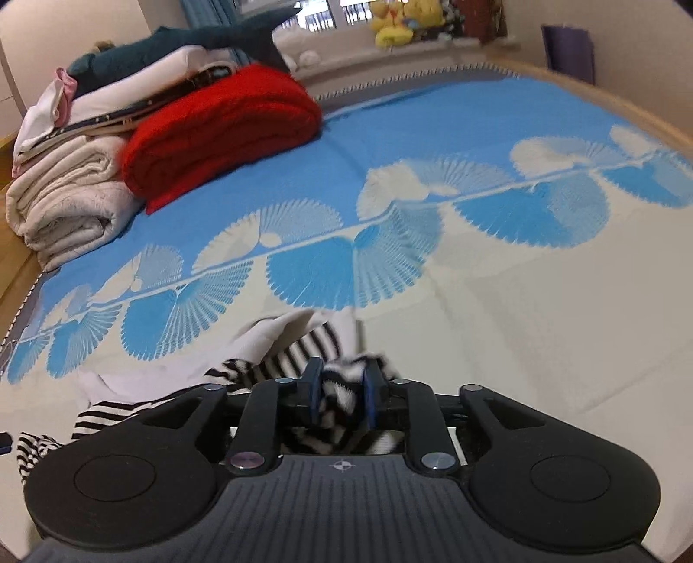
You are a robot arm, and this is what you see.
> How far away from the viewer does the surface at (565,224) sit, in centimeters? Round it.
36 centimeters
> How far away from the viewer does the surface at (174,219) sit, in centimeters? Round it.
72 centimeters
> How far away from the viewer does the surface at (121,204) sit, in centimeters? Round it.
77 centimeters
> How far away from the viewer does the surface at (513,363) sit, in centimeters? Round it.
26 centimeters
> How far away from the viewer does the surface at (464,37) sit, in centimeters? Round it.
103 centimeters
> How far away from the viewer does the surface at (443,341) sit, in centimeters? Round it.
30 centimeters
